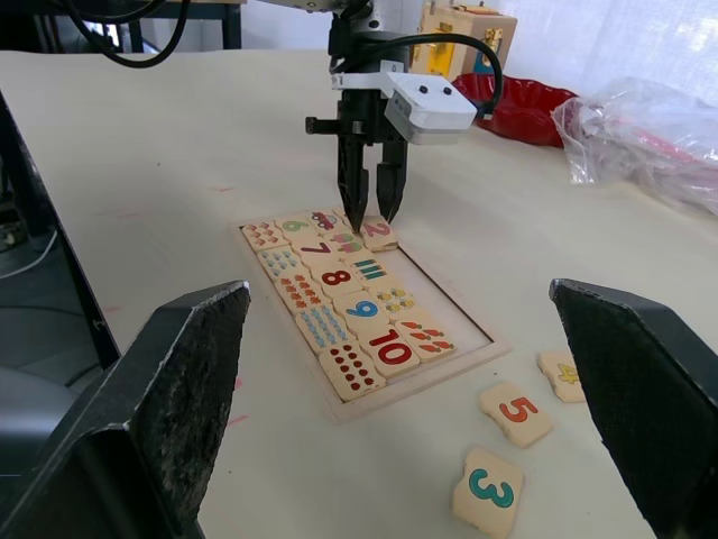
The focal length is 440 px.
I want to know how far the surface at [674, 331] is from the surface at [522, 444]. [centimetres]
18.4 centimetres
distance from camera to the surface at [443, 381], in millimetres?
256 millimetres
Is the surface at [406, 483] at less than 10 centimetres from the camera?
No
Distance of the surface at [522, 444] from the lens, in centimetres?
22.9 centimetres
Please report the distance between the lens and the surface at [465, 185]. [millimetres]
470 millimetres
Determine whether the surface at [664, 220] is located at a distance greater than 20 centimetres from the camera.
Yes
